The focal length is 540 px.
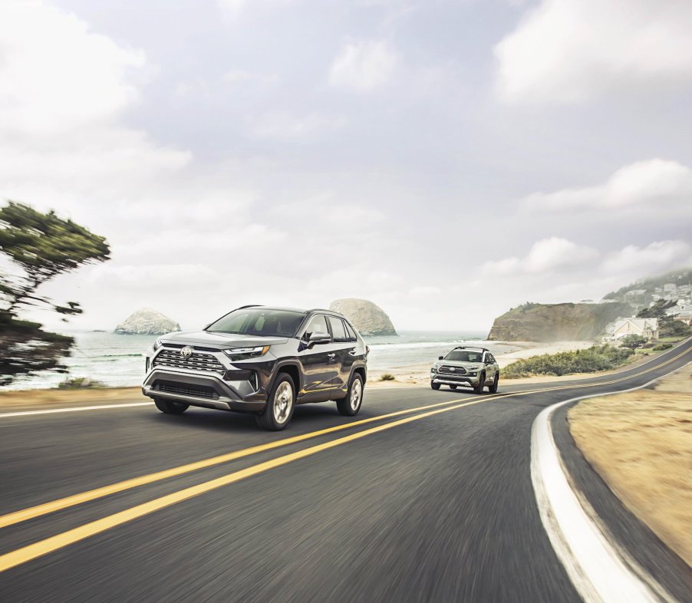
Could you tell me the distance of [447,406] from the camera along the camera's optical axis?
45.9ft

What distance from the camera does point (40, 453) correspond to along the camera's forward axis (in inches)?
207

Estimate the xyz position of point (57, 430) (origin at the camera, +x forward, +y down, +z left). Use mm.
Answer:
(6496, 1537, 3454)

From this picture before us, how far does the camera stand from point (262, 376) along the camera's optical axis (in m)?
7.29

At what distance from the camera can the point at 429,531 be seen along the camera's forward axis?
3760 mm

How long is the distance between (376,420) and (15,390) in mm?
7347

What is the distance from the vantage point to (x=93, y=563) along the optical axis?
273cm

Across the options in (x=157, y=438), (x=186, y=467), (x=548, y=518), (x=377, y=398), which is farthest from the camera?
(x=377, y=398)

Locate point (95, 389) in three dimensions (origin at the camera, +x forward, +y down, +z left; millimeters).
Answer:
(12484, 2019, 5756)

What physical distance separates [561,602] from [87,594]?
86.7 inches

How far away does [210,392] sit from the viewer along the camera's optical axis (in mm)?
7148

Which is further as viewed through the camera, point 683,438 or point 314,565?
point 683,438

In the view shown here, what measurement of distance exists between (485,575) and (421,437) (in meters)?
5.37

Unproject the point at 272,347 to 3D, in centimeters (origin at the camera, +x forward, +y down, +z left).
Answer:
(762, 65, 103)

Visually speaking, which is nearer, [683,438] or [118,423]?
[118,423]

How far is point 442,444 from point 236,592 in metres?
5.65

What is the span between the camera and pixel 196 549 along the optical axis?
10.1ft

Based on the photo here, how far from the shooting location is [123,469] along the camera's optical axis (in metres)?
4.91

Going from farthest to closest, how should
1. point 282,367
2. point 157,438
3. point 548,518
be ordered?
point 282,367
point 157,438
point 548,518

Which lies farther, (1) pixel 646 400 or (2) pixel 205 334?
(1) pixel 646 400

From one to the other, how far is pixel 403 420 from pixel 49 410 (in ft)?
19.6

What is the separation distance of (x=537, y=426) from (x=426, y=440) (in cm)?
435

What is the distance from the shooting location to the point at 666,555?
3.60 m
